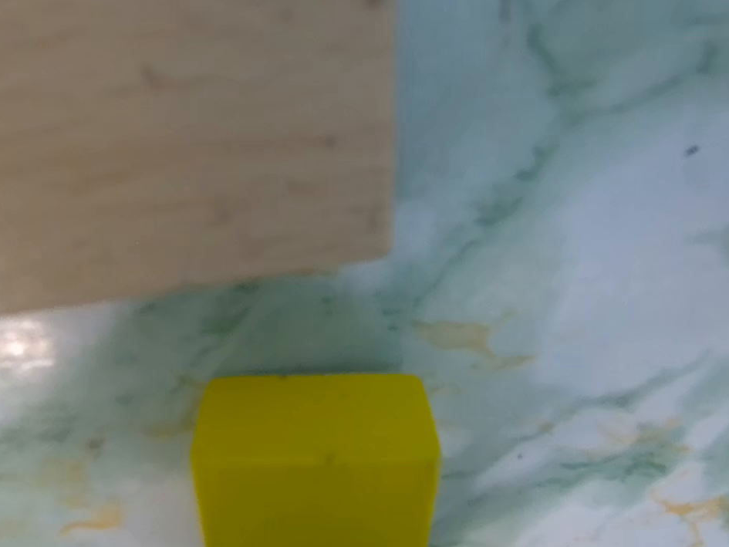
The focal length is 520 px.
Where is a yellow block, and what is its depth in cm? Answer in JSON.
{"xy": [312, 450], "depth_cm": 6.2}
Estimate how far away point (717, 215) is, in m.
0.076
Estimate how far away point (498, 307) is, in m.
0.076
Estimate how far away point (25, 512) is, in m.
0.080
